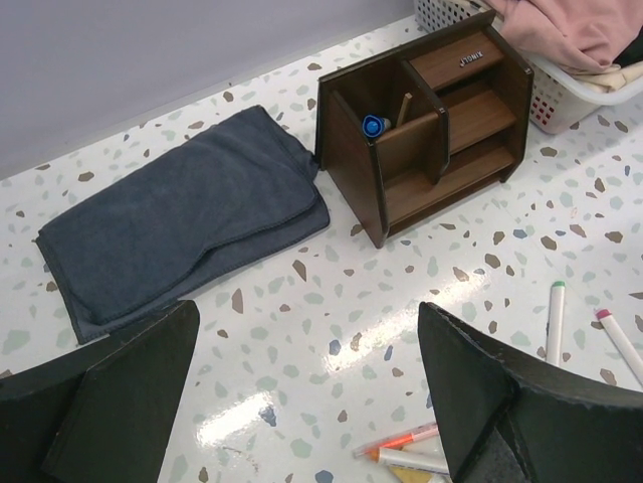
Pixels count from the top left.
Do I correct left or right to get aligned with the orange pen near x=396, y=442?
Right.
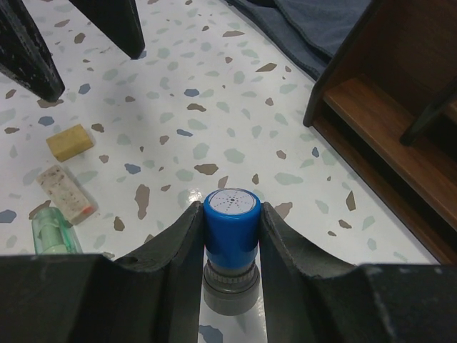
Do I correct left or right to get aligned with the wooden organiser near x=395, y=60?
Right.
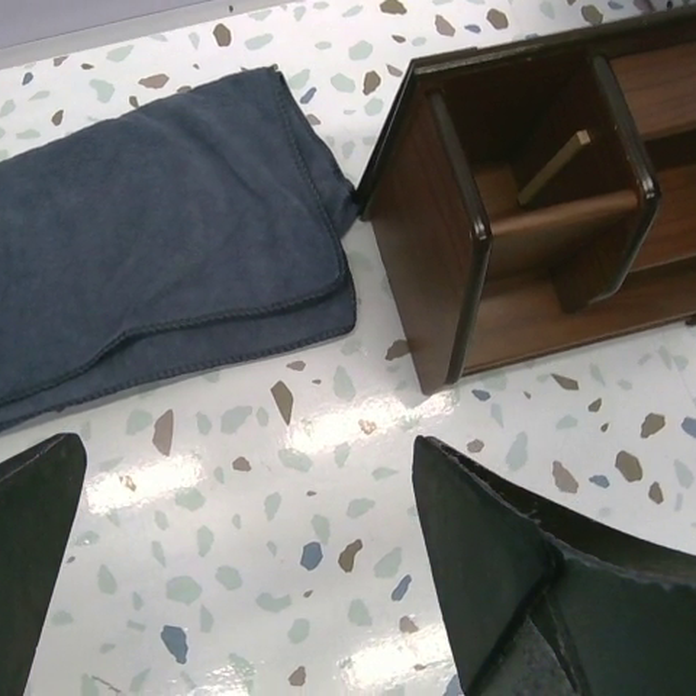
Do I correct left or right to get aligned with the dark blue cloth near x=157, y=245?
Left.
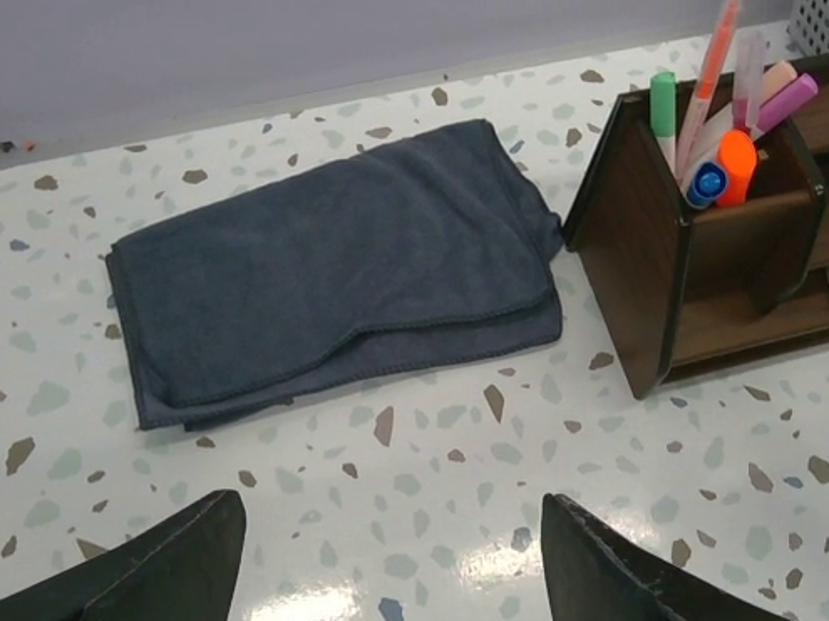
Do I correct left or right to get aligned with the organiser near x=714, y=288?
Right.
